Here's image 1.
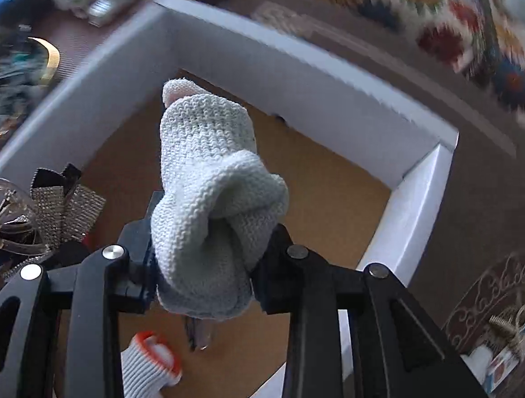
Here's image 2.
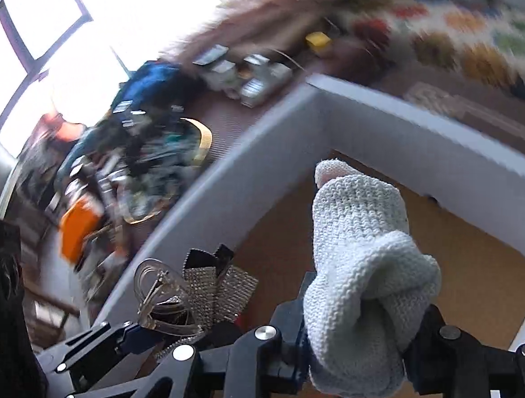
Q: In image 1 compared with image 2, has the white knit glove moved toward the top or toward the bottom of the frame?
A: toward the top
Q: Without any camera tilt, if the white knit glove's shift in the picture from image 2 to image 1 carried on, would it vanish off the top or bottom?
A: top
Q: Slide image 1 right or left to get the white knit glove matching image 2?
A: right
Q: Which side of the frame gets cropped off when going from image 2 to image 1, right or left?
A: left
